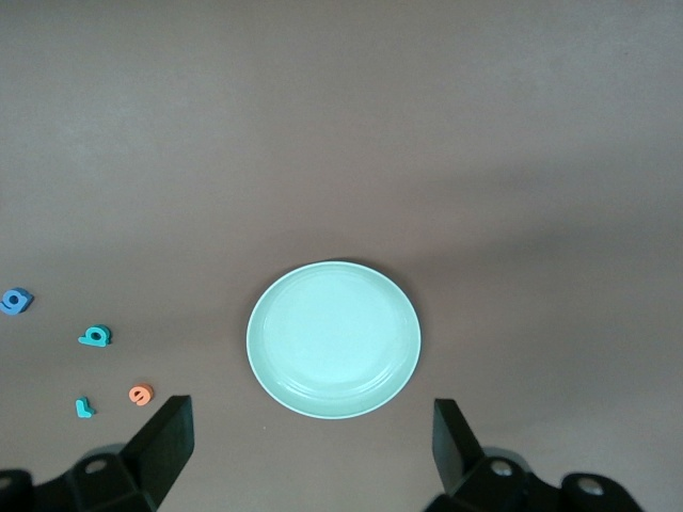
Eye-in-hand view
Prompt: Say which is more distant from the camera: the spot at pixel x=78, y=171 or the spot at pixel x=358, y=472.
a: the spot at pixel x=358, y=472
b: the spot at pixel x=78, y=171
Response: a

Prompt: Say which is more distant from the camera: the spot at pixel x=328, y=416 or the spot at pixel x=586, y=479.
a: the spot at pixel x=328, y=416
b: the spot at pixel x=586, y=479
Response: a

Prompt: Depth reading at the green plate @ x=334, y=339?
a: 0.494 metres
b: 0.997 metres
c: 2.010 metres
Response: a

